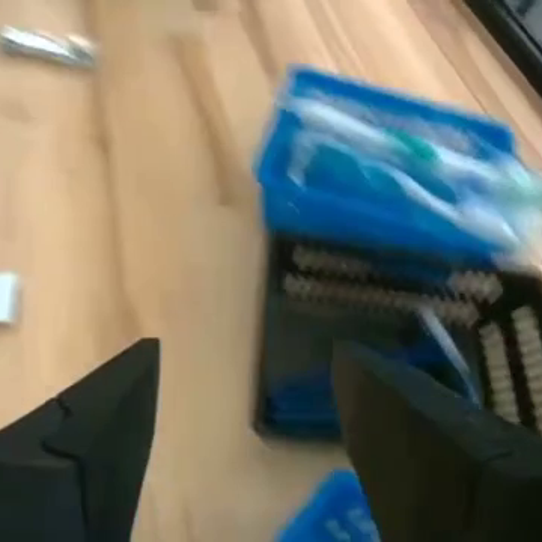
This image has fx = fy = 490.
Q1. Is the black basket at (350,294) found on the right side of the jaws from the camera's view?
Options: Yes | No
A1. Yes

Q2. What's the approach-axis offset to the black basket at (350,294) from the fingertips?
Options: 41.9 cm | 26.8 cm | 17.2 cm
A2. 17.2 cm

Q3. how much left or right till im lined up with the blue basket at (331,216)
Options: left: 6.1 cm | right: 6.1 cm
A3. right: 6.1 cm

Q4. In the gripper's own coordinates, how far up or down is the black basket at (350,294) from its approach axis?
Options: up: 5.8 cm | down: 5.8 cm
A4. down: 5.8 cm

